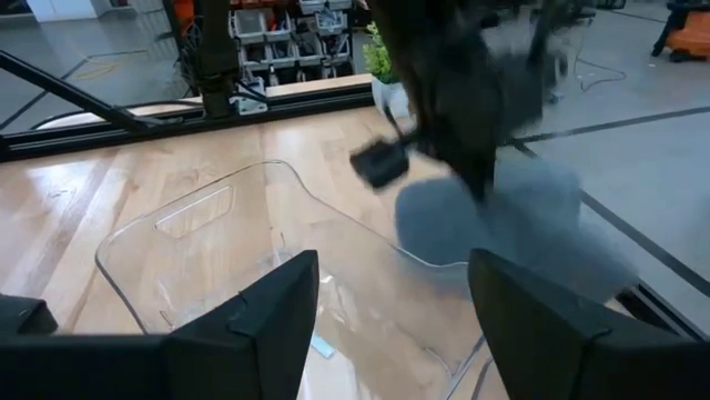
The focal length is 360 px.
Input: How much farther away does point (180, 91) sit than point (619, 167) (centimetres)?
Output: Approx. 69 cm.
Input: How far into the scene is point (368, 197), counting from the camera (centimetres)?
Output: Approx. 47 cm.
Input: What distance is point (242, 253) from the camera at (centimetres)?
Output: Approx. 40 cm.
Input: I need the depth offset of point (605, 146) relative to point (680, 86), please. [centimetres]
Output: Approx. -67 cm.
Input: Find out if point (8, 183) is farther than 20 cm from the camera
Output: Yes.
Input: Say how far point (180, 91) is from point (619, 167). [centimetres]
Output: Approx. 312 cm.
